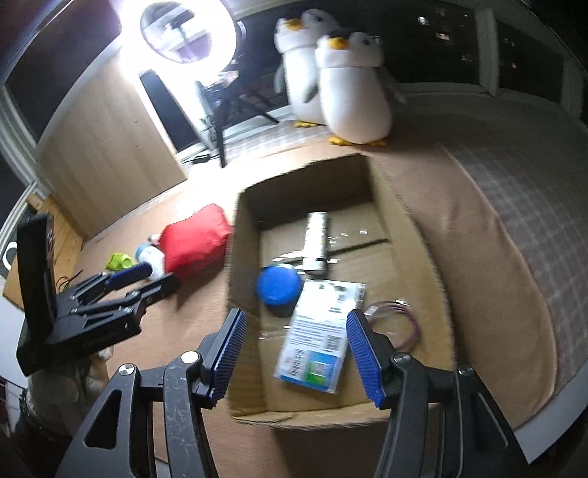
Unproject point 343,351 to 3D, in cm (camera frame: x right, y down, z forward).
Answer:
(4.1, 8.3, 18.0)

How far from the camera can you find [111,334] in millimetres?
115

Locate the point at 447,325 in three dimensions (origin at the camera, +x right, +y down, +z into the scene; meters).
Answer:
(0.105, 0.048, 0.125)

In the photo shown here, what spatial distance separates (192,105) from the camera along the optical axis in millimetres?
435

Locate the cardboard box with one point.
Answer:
(401, 221)

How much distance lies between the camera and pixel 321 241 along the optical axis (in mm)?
251

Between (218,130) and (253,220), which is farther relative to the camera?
(218,130)

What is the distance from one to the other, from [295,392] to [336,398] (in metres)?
0.04

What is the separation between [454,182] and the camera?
25.4 centimetres

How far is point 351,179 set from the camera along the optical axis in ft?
0.88

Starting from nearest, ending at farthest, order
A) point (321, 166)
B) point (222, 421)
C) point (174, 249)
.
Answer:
1. point (222, 421)
2. point (321, 166)
3. point (174, 249)

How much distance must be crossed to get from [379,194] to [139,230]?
52.1cm

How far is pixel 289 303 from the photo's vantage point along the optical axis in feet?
0.78

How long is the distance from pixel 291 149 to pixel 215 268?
0.885 feet

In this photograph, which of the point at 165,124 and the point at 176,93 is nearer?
the point at 176,93

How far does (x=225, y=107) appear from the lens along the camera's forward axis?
0.41 m

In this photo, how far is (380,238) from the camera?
0.24 metres

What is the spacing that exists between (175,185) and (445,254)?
0.59 meters
